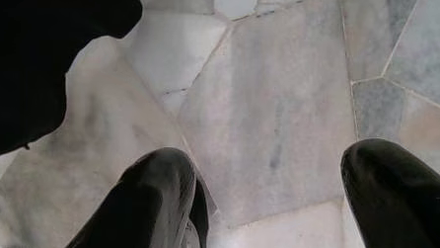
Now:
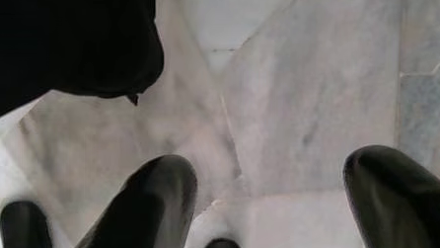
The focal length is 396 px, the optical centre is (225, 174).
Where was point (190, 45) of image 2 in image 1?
[142, 92]
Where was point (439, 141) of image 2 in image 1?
[399, 140]
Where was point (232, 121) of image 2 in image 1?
[197, 158]
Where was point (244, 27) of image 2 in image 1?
[191, 64]
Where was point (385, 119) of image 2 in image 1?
[344, 128]
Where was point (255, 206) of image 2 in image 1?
[235, 237]
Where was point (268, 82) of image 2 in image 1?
[226, 114]
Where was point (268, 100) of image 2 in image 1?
[229, 131]
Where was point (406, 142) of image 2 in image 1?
hidden
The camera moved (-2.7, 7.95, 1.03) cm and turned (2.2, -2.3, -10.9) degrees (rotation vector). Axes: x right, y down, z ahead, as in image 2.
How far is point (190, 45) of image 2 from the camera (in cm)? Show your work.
In image 1: (142, 92)
Lens distortion: small
With the camera's turn undone = (142, 92) rotated by (-2.2, 2.3, 10.9) degrees = (174, 96)
Shift in y = 96 - 45 = 51 px
Pixels from centre = 96 - 174 = -78 px
Depth = (focal length × move down - pixels from centre × move ahead) / shift = (396 × 7.95 - (-78) × 1.03) / 51 = (3148.2 - (-80.34)) / 51 = 3228.54 / 51 = 63.3 cm
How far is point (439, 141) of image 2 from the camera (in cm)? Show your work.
In image 1: (399, 140)
Lens distortion: small
With the camera's turn undone = (399, 140) rotated by (-2.2, 2.3, 10.9) degrees = (420, 190)
Shift in y = 190 - 141 = 49 px
Pixels from centre = 190 - 174 = 16 px
Depth = (focal length × move down - pixels from centre × move ahead) / shift = (396 × 7.95 - 16 × 1.03) / 49 = (3148.2 - 16.48) / 49 = 3131.72 / 49 = 63.9 cm
